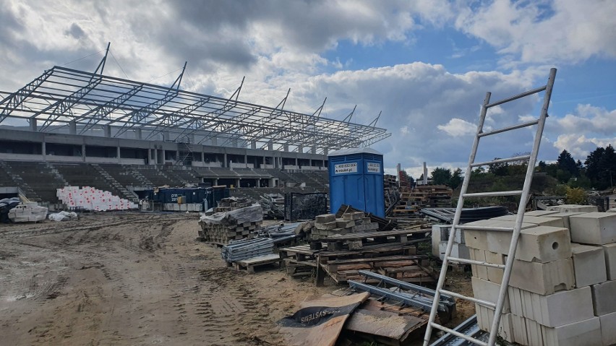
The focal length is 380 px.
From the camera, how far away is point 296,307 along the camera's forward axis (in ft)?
20.9

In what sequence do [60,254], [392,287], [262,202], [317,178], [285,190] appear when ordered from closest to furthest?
1. [392,287]
2. [60,254]
3. [262,202]
4. [285,190]
5. [317,178]

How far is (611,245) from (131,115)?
4185cm

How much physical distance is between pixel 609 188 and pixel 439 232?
36.6 m

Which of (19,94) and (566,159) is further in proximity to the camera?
(566,159)

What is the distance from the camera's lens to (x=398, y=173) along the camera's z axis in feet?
113

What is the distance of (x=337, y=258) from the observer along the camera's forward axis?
775 cm

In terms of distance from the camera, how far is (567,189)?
838 inches

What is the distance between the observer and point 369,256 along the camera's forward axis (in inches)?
306

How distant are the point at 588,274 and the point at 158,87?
35.2 metres

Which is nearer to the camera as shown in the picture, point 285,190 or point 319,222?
point 319,222

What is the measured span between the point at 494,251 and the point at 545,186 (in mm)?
35430

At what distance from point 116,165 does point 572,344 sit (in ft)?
148

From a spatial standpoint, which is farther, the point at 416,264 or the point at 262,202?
the point at 262,202

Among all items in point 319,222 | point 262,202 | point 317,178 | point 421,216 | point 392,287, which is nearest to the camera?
point 392,287

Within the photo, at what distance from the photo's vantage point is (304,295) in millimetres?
7078

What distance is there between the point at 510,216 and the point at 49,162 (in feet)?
144

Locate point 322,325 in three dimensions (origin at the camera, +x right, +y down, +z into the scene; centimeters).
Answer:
(19, 200, 501)

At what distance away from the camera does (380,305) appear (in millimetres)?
5227

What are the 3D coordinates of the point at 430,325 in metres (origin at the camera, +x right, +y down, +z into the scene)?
(1.20, 1.49, 3.74)

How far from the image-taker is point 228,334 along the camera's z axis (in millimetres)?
5406

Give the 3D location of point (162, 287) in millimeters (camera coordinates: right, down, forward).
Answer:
(-3089, 2438, 8102)

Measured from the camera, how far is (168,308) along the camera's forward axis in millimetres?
6691
